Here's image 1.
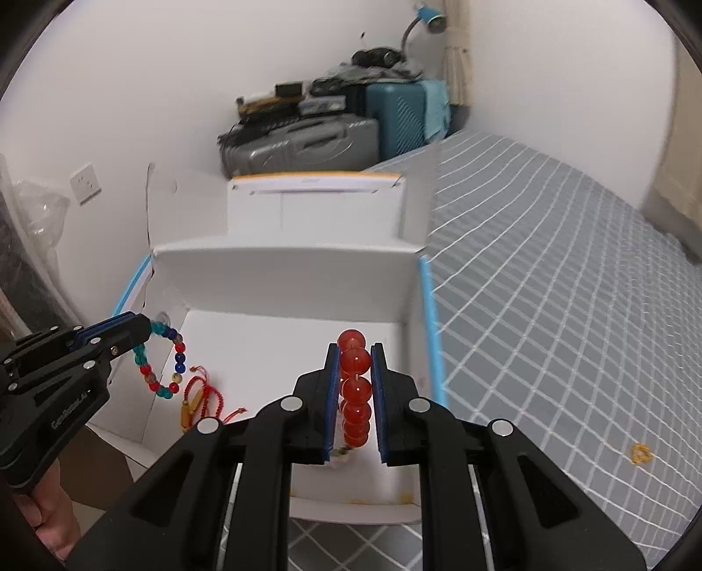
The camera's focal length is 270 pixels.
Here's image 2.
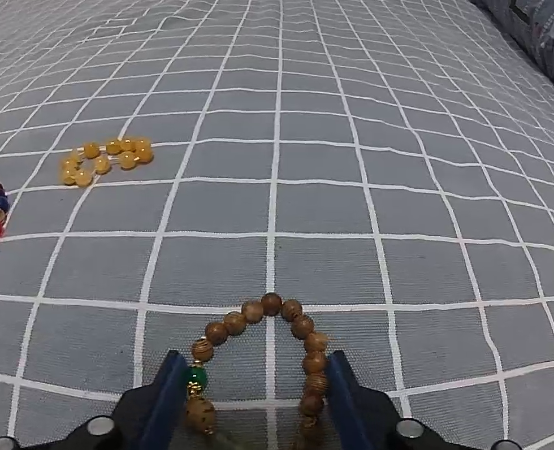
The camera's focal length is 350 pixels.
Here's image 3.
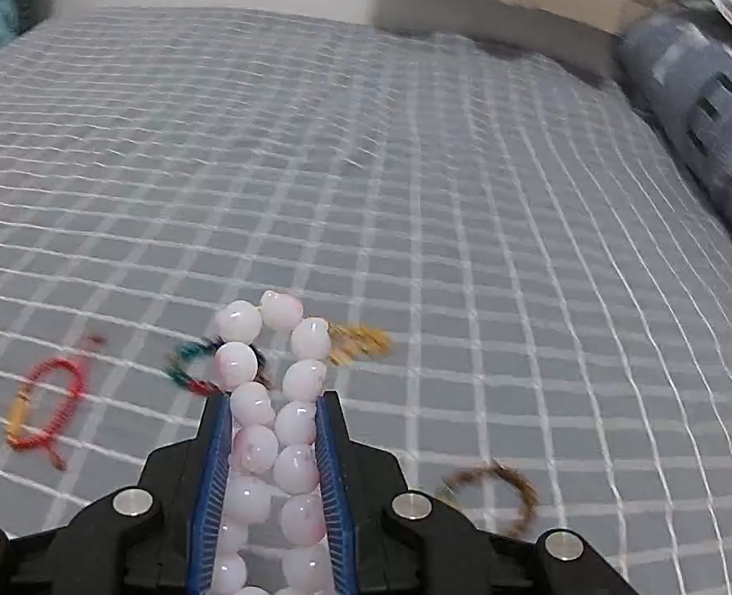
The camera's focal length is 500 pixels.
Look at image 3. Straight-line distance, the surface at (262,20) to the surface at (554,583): 114 cm.
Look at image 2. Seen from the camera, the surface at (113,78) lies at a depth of 27 cm.
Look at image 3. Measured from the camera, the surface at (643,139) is 87 cm away.
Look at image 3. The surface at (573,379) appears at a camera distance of 38 cm.
